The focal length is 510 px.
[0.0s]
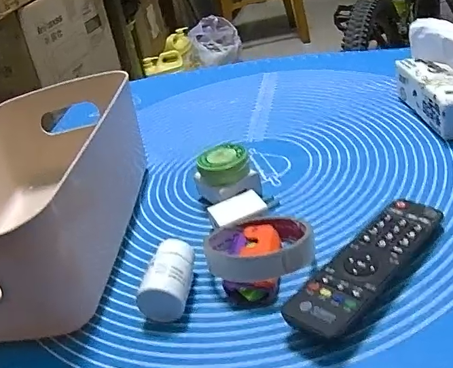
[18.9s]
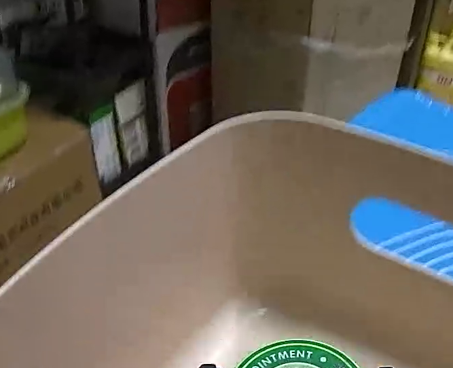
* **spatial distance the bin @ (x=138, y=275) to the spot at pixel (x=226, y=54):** 84.1 centimeters
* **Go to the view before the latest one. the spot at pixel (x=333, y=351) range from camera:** 31.5 centimeters
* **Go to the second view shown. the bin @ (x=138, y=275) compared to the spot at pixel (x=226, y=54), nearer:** The bin @ (x=138, y=275)
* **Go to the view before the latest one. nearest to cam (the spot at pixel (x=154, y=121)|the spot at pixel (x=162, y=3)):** The spot at pixel (x=154, y=121)
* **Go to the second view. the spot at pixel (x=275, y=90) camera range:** 94.6 centimeters
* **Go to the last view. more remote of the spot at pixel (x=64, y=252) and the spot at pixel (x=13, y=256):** The spot at pixel (x=13, y=256)
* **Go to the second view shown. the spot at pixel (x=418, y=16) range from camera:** 108.2 centimeters
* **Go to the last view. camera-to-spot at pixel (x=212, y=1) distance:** 94.9 centimeters
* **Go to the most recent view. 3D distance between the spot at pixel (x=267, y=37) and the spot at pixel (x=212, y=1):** 14.8 centimeters
